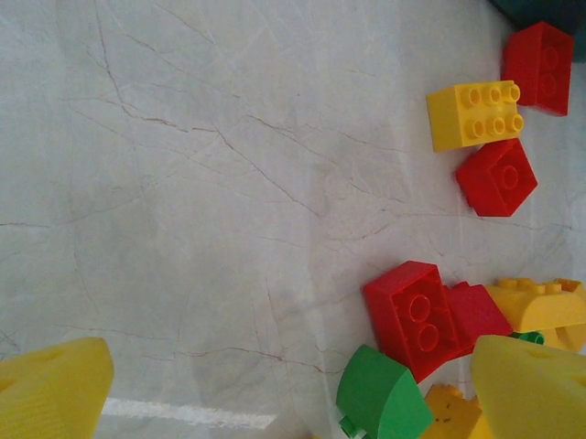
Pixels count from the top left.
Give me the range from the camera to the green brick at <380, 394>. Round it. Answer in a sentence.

Judging by eye, the green brick at <380, 394> is 15 centimeters from the camera.

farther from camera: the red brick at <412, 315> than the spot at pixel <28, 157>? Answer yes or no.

Yes.

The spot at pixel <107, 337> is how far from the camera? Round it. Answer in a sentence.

In camera coordinates, the spot at pixel <107, 337> has a depth of 13 centimeters.

